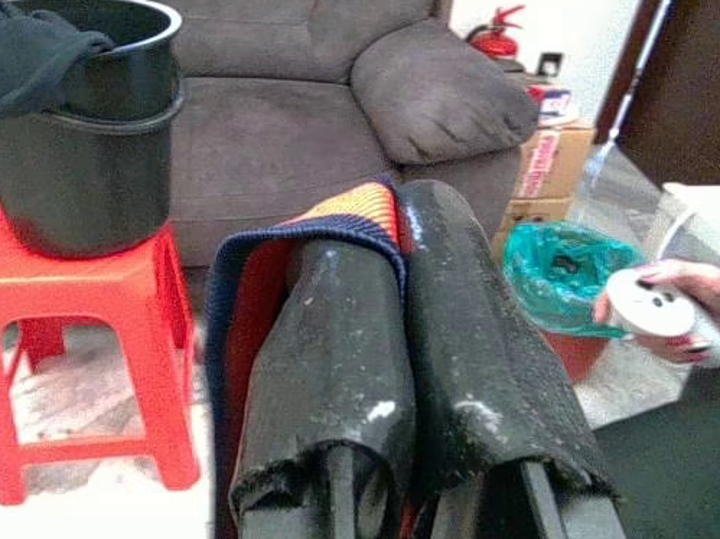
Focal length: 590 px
The real width of the stool leg @ (145, 342) is roughly 69 mm.
Weighing the dark garment @ (5, 59) against the stool leg @ (145, 342) for camera distance, the nearer is the dark garment.
Seen from the camera, the red plastic stool @ (0, 283) lies at a depth of 748 mm.
